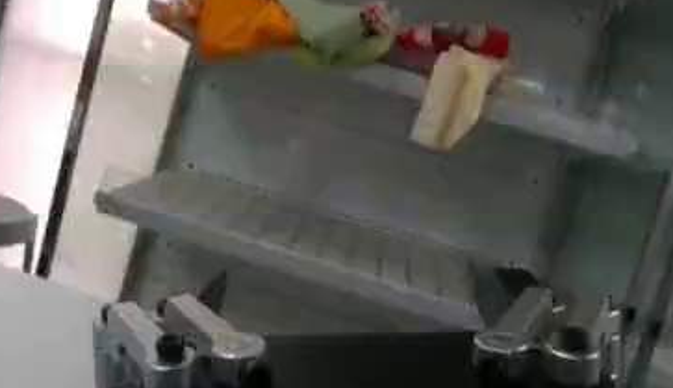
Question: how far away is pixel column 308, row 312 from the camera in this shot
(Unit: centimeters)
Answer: about 147.6 centimeters

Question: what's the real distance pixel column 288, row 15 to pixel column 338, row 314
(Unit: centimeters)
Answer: about 73.4 centimeters

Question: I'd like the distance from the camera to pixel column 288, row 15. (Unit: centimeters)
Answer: about 103.5 centimeters

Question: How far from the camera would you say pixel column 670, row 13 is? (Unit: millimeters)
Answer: about 1112 millimeters

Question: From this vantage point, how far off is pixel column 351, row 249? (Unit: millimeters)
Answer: about 1230 millimeters

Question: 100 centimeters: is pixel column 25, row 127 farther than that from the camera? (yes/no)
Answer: yes

